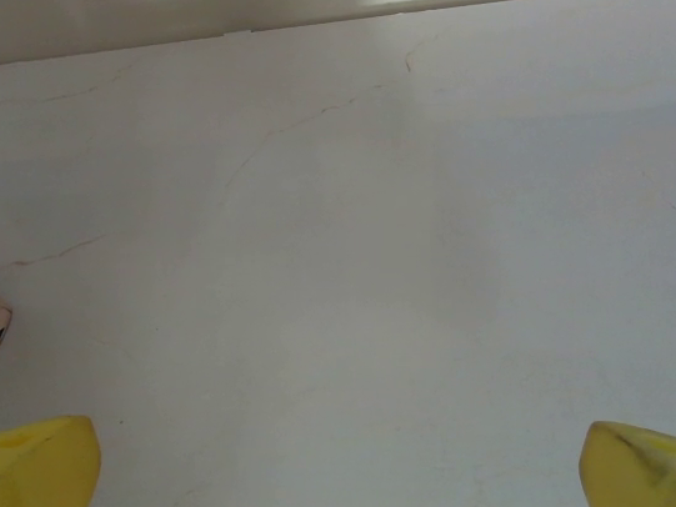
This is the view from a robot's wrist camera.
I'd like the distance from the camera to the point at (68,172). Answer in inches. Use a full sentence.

The z-distance from the camera to the point at (68,172) is 11.7in.

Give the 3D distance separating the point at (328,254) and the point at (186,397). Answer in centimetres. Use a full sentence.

The point at (328,254) and the point at (186,397) are 8.6cm apart.

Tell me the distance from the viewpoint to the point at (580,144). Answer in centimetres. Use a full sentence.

In this image, the depth of the point at (580,144) is roughly 25.0cm.

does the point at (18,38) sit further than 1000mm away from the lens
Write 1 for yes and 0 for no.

0

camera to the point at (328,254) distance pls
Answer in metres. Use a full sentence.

In this image, the depth of the point at (328,254) is roughly 0.223m.

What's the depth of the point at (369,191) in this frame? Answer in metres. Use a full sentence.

Looking through the camera, the point at (369,191) is about 0.247m away.

